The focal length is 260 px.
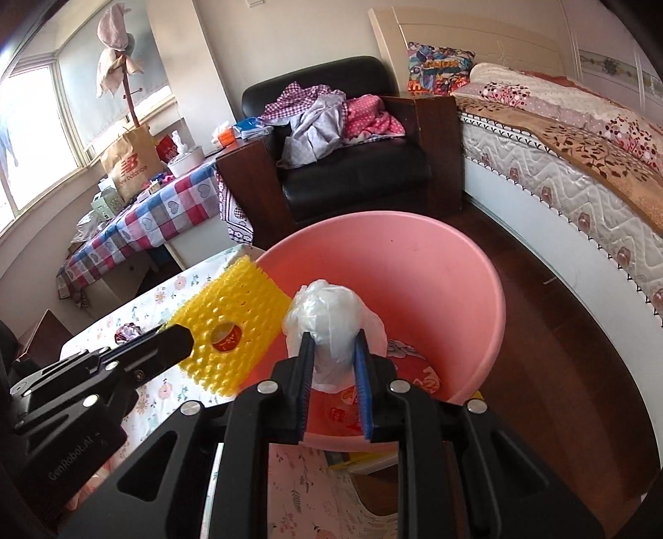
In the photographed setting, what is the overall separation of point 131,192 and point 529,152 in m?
1.75

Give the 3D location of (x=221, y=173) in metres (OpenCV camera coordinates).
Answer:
(-0.389, -0.349, 0.782)

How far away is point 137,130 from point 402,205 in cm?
140.2

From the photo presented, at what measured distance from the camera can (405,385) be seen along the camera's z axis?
7.8 centimetres

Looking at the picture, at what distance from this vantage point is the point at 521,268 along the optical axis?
2.377ft

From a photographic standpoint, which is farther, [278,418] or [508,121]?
[508,121]

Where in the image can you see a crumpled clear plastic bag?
(327,315)

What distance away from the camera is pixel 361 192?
0.88 metres

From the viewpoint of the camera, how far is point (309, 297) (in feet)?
0.40

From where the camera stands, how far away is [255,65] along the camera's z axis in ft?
3.46

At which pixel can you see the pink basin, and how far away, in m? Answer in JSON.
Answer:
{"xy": [477, 290], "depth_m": 0.183}

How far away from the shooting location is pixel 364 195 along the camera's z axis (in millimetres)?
888

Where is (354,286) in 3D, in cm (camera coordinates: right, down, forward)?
(2.5, 1.5, 30.1)

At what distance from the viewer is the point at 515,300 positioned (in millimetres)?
653

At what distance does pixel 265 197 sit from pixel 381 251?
27.42 inches

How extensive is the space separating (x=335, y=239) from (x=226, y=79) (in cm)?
149.2

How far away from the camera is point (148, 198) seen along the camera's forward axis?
838 millimetres

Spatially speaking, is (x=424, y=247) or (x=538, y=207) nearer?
(x=424, y=247)

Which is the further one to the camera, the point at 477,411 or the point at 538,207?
the point at 538,207
